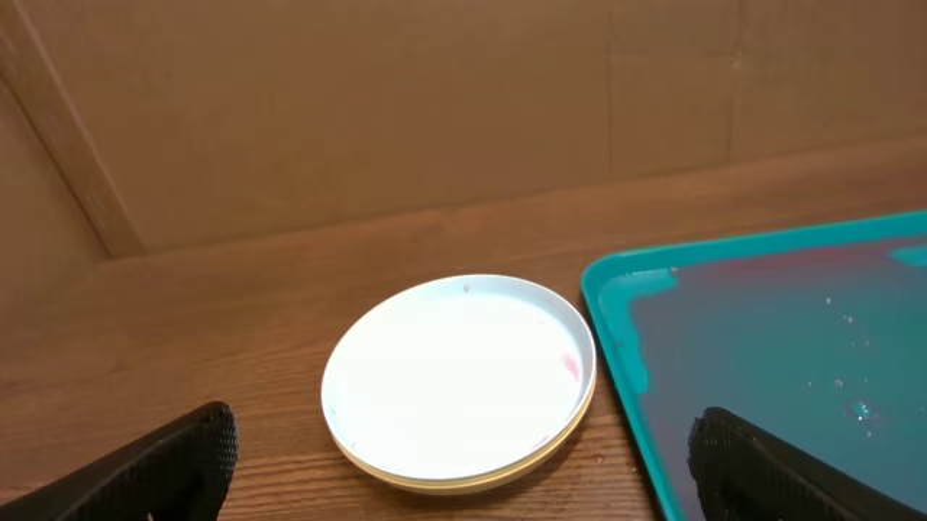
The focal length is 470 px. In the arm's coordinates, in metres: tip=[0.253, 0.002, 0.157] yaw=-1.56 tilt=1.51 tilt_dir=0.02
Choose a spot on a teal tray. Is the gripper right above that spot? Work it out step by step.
Teal tray: at (764, 326)
Going straight down, the gripper lands: below the picture
Error right in the picture ≈ 0.190 m
Error up in the picture ≈ 0.203 m
Picture right, in the arm's axes = (cos(yaw), sin(yaw)) = (cos(-1.56), sin(-1.56)) = (0.011, -1.000)
Picture up, in the arm's axes = (-sin(yaw), cos(yaw)) = (1.000, 0.011)
Move = error right × picture right + error up × picture up = 0.190 × (0.011, -1.000) + 0.203 × (1.000, 0.011) = (0.205, -0.188) m
Target = tip + move = (0.253, 0.002) + (0.205, -0.188) = (0.458, -0.186) m
Length of the move = √(0.205² + (-0.188)²) = 0.278 m
Lined up (within 0.02 m)? 0.278 ≥ 0.02, so no
